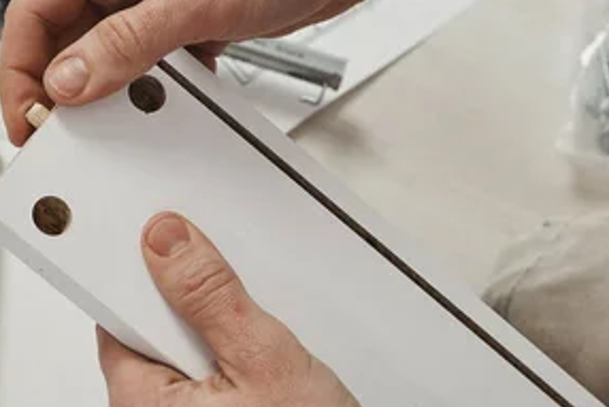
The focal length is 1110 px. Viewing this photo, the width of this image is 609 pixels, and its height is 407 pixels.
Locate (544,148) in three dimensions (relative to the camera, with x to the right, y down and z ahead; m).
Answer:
(0.20, -0.05, 0.96)

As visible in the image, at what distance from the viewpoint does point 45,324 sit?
0.78 m

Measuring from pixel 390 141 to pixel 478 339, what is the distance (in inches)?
12.5

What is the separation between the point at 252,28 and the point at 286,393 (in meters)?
0.22

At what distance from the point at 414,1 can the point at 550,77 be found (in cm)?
13

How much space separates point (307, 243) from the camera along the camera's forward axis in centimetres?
61

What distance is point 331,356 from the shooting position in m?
0.61

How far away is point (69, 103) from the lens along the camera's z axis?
0.56m

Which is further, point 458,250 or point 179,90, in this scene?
point 458,250

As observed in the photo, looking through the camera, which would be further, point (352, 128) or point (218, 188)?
point (352, 128)

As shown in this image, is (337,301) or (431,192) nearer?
(337,301)

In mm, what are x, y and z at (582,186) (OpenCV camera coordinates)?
(230, -14, 951)

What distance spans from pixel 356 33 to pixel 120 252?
18.0 inches

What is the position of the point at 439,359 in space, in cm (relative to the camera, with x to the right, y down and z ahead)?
(8, 9, 63)

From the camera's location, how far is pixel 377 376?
62 cm

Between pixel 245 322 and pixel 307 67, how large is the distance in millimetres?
368

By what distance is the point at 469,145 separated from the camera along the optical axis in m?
0.95

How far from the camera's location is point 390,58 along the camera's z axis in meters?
0.96

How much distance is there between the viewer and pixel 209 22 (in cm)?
61

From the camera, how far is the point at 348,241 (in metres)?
0.62
